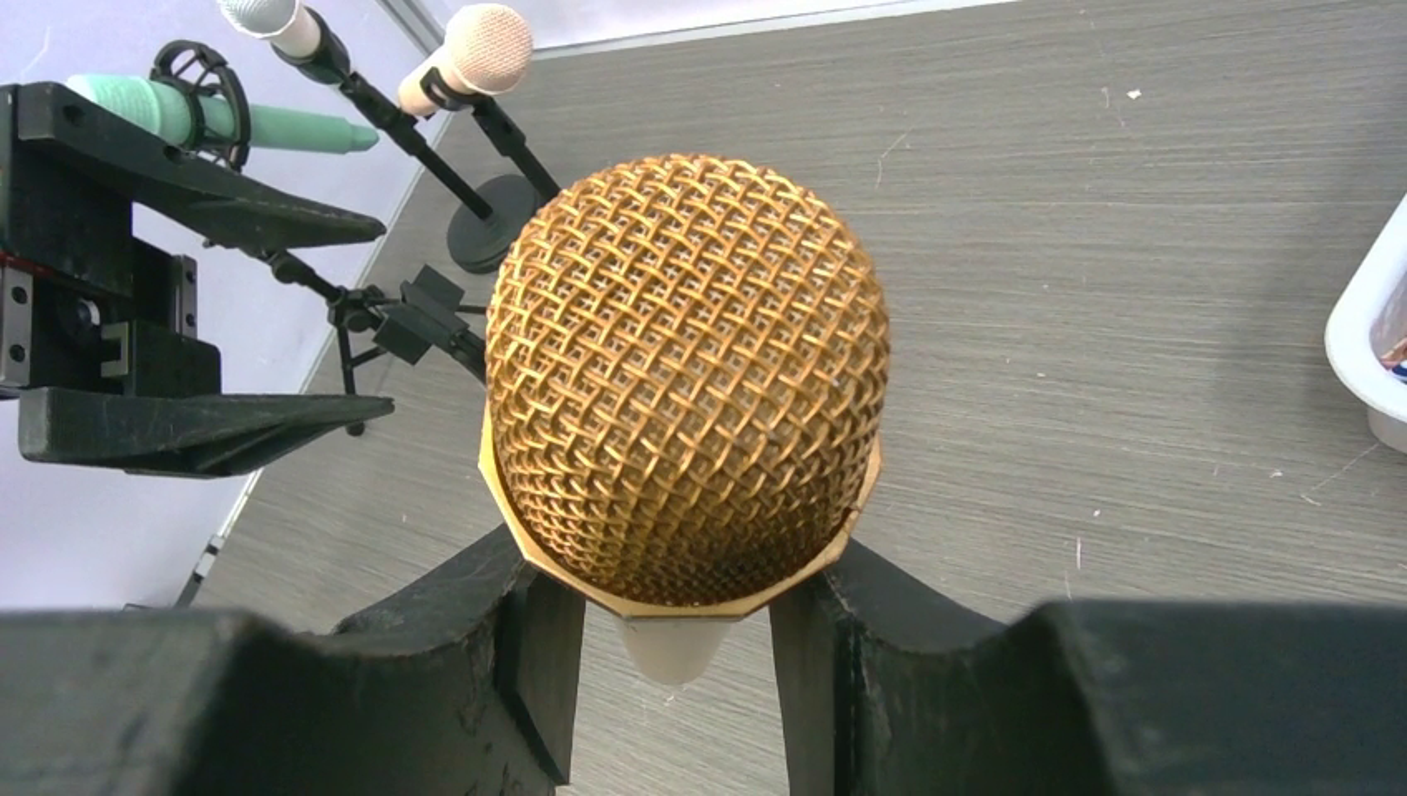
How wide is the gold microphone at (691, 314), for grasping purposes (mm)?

Close to 54 millimetres.

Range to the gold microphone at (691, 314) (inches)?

The camera is 3.0 inches from the gold microphone at (691, 314).

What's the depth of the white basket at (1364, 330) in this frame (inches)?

Depth: 11.3 inches.

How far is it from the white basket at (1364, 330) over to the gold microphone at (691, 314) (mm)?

345 millimetres or so.

